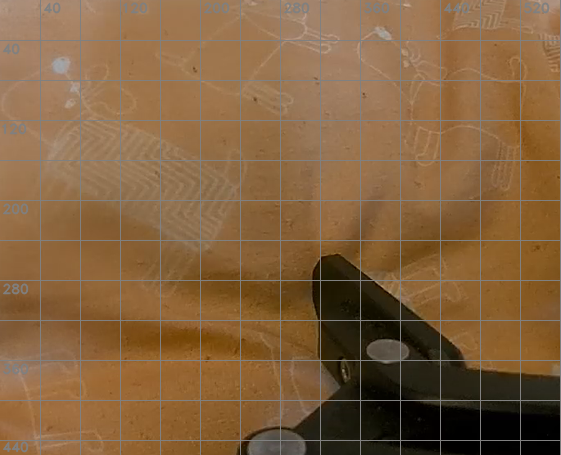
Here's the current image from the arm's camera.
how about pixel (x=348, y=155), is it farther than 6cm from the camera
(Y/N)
Y
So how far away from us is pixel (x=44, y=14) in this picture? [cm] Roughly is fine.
approx. 12cm
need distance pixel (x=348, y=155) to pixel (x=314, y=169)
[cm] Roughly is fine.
approx. 1cm
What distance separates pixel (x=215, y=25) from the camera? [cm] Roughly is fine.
approx. 13cm
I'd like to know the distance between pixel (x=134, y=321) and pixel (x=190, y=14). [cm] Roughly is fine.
approx. 9cm
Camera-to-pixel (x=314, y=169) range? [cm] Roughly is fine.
approx. 12cm
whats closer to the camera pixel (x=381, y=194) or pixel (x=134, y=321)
pixel (x=134, y=321)
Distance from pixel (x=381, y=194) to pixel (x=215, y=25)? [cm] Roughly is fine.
approx. 6cm
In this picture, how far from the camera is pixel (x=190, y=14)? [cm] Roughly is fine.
approx. 13cm
